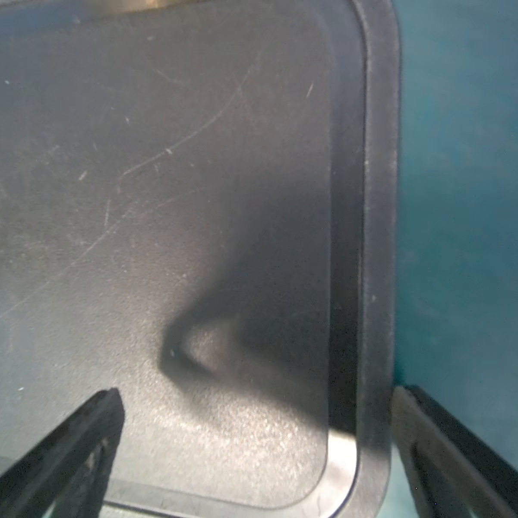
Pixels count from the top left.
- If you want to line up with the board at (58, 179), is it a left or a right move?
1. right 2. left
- 2
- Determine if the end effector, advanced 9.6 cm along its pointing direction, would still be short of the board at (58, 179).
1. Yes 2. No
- 2
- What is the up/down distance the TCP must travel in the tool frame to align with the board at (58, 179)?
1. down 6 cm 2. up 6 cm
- 2
